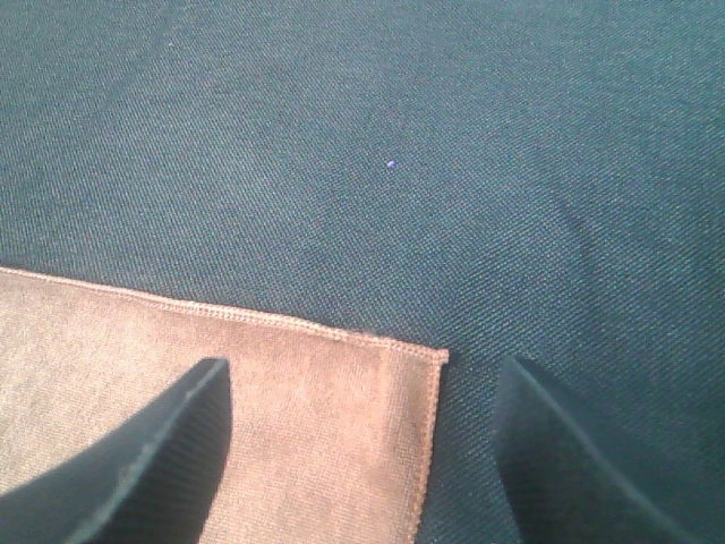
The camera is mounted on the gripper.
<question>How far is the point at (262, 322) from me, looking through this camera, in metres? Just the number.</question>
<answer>0.228</answer>
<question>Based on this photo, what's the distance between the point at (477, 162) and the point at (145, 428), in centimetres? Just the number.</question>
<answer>19.4</answer>
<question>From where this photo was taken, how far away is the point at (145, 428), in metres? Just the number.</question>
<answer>0.086</answer>
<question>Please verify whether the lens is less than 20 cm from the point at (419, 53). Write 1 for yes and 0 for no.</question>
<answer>0</answer>
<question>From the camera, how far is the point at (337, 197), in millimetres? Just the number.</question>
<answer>251</answer>
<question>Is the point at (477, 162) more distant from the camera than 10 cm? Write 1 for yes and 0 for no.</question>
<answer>1</answer>
